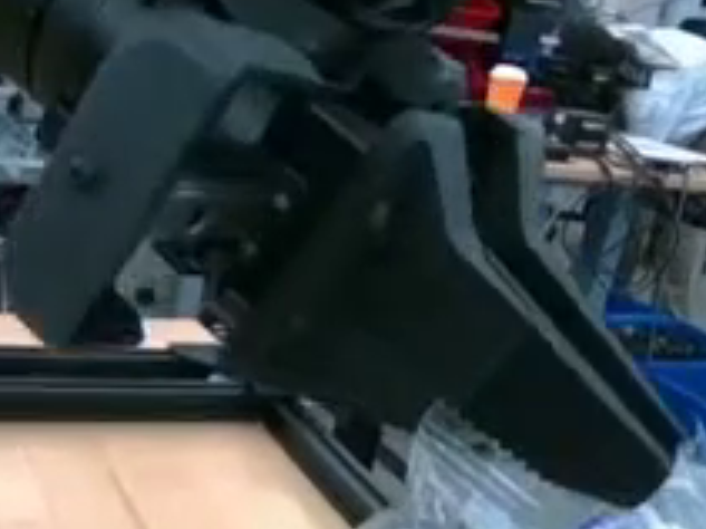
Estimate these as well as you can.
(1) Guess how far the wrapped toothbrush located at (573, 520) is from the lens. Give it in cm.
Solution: 20.9
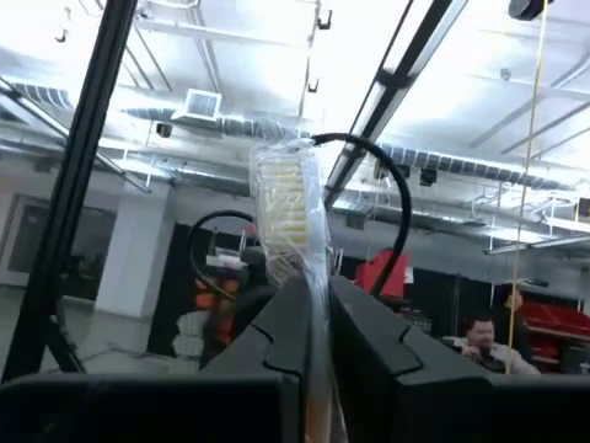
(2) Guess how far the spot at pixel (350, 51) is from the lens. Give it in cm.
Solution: 291.7
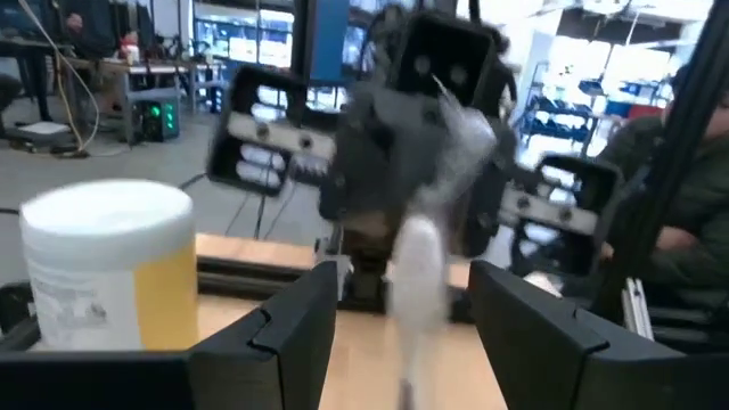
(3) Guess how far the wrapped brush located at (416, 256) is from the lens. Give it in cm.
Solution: 9.3
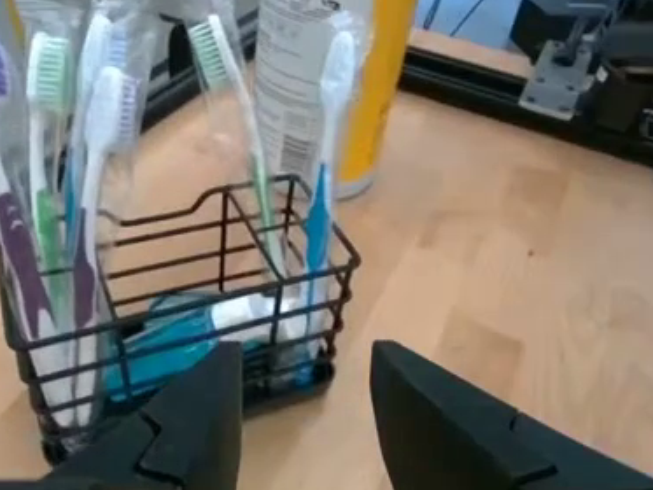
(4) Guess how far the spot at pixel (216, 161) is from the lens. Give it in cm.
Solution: 47.1
